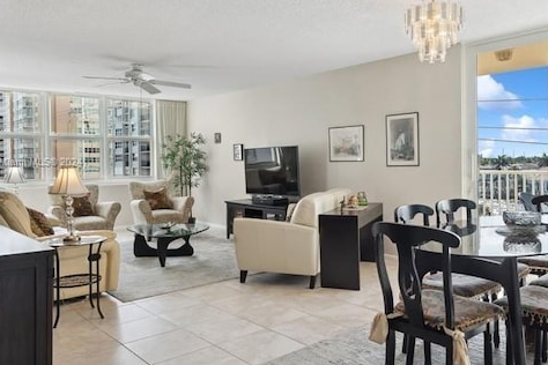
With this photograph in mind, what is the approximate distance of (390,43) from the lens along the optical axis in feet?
15.5

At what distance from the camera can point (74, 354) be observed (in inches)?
123

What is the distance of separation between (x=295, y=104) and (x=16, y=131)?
458cm

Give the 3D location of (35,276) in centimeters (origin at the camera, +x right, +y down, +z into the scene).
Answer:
(-104, 41, 213)

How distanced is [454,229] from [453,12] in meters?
1.42

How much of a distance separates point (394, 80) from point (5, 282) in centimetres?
450

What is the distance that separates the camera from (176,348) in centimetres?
314

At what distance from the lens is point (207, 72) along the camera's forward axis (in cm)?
623

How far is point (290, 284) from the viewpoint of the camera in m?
4.55

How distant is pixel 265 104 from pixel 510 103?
3854 mm

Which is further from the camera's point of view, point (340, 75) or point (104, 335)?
point (340, 75)

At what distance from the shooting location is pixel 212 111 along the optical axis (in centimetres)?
856

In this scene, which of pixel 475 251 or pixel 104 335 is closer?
pixel 475 251

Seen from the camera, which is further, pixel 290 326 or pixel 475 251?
pixel 290 326

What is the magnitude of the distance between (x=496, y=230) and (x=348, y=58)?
3.18 metres

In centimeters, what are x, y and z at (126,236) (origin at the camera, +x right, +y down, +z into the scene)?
(-235, 85, 764)

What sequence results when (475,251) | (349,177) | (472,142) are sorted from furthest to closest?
1. (349,177)
2. (472,142)
3. (475,251)

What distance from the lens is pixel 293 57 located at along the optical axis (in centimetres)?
535

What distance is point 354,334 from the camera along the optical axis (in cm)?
322

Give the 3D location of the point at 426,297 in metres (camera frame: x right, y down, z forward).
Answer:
(0.81, 0.61, 2.45)

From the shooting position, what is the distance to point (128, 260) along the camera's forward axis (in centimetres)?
583

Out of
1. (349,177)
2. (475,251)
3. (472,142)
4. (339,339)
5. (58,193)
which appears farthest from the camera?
(349,177)

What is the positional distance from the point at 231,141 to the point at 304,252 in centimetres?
416
